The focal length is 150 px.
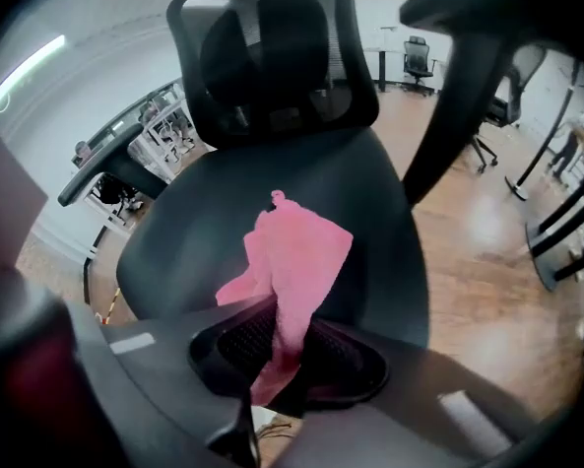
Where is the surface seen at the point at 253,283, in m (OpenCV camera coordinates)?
(-0.031, 0.040, 0.117)

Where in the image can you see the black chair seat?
[204,244]

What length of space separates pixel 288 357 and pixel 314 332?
3.2 centimetres

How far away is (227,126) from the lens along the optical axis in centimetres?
29.5

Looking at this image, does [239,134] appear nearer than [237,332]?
No

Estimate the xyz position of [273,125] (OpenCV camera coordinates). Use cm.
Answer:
(-4.2, -24.3, 28.7)

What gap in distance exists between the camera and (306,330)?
0.093 meters

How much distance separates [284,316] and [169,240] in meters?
0.202

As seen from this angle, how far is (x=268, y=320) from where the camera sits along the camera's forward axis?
0.089 m

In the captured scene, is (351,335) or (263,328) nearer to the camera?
(351,335)

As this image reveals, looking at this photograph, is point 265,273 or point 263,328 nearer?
point 263,328

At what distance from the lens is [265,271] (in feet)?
0.374

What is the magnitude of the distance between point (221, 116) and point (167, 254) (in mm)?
321

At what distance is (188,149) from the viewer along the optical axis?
190.8cm

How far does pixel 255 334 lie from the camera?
0.243ft

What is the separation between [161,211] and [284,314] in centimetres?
31.0

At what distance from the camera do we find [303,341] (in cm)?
9.1

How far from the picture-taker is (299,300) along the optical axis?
0.099 meters

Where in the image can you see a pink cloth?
(292, 264)
